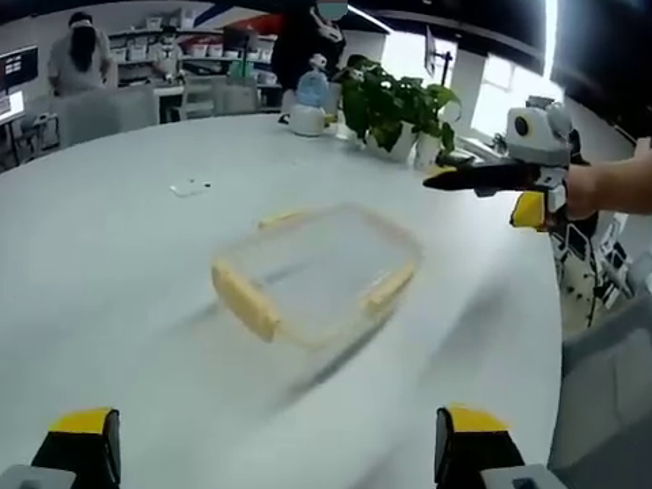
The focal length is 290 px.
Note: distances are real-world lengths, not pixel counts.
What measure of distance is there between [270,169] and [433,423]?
1.669 feet

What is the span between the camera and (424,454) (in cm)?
16.0

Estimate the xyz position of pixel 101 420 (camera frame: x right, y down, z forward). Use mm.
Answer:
(-76, 59, 62)

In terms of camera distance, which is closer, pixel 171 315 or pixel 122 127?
pixel 171 315

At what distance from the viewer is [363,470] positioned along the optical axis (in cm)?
14.5

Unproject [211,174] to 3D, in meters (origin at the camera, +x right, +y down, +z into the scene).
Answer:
(-0.205, -0.132, 0.489)

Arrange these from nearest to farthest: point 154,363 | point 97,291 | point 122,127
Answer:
point 154,363, point 97,291, point 122,127

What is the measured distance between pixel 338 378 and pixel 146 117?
1.531 m

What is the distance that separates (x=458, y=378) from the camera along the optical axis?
0.225m

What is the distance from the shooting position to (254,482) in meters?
0.125

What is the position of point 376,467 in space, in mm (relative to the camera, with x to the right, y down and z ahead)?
(40, 146, 148)

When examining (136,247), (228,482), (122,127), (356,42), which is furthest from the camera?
(356,42)

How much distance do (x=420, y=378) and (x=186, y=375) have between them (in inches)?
7.47

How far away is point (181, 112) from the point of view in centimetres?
225.7

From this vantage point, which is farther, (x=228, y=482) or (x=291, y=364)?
(x=291, y=364)

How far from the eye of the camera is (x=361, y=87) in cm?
69.9

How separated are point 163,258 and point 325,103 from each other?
0.763 m

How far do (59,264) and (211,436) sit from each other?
274mm

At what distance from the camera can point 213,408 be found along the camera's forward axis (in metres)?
0.162

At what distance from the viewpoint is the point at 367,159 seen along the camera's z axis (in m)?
0.754

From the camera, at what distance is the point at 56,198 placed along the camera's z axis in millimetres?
343

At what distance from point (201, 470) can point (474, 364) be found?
0.836ft

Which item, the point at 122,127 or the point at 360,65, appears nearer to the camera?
the point at 360,65
